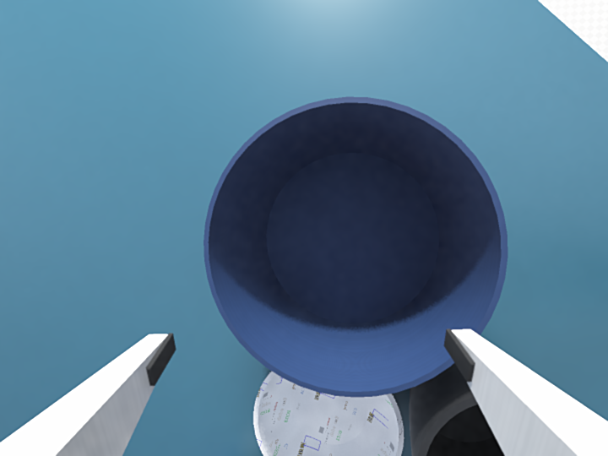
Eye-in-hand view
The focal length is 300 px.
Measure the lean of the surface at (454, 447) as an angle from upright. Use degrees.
Around 10°
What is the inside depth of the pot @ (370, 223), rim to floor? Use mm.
Around 108mm
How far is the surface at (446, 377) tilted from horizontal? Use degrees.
Around 84°
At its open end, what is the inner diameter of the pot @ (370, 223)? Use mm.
Around 181mm
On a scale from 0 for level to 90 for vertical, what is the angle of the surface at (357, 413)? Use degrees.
Around 0°
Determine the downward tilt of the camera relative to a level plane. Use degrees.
Around 79°
